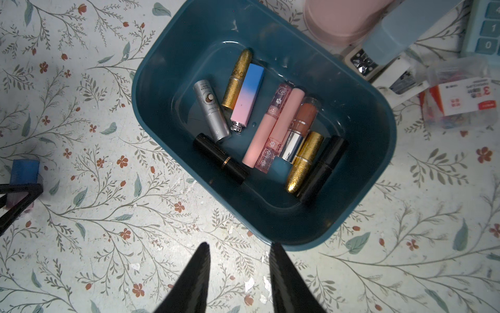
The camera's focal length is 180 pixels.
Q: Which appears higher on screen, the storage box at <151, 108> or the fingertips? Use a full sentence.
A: The storage box at <151, 108> is higher in the camera image.
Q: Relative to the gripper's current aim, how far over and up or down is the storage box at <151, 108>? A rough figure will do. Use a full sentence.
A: Move 0.11 m to the left and 0.04 m up to align with the storage box at <151, 108>.
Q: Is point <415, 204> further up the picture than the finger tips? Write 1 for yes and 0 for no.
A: 1.
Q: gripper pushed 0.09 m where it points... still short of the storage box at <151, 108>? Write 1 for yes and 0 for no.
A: 1
